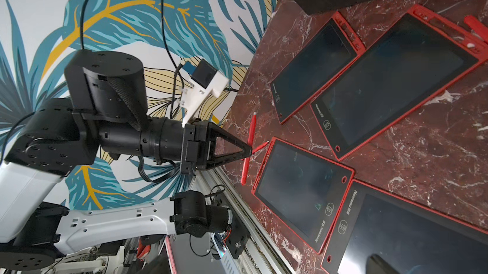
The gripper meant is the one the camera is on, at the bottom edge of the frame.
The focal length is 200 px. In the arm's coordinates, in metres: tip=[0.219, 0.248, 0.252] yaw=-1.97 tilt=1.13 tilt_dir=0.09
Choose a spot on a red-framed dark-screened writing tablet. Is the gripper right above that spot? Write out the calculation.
Red-framed dark-screened writing tablet: at (300, 185)
Where the gripper would land: (402, 261)
Offset right in the picture ≈ -0.144 m
Offset up in the picture ≈ 0.122 m
Picture right, in the arm's axes = (cos(yaw), sin(yaw)) = (cos(-1.97), sin(-1.97)) = (-0.389, -0.921)
Picture up, in the arm's axes = (-sin(yaw), cos(yaw)) = (0.921, -0.389)
Move = offset right · picture right + offset up · picture up = -0.144 · (-0.389, -0.921) + 0.122 · (0.921, -0.389) = (0.168, 0.085) m
Target = tip + move = (0.219, 0.248) + (0.168, 0.085) = (0.387, 0.333) m
Length of the move = √(0.168² + 0.085²) = 0.188 m
Lined up (within 0.02 m)? 0.188 ≥ 0.02, so no
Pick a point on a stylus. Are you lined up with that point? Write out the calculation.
Stylus: at (484, 33)
Where the gripper would land: (402, 261)
Offset right in the picture ≈ 0.154 m
Offset up in the picture ≈ 0.235 m
Picture right, in the arm's axes = (cos(yaw), sin(yaw)) = (cos(-1.97), sin(-1.97)) = (-0.389, -0.921)
Picture up, in the arm's axes = (-sin(yaw), cos(yaw)) = (0.921, -0.389)
Move = offset right · picture right + offset up · picture up = 0.154 · (-0.389, -0.921) + 0.235 · (0.921, -0.389) = (0.157, -0.233) m
Target = tip + move = (0.219, 0.248) + (0.157, -0.233) = (0.376, 0.015) m
Length of the move = √(0.157² + (-0.233)²) = 0.281 m
Lined up (within 0.02 m)? 0.281 ≥ 0.02, so no
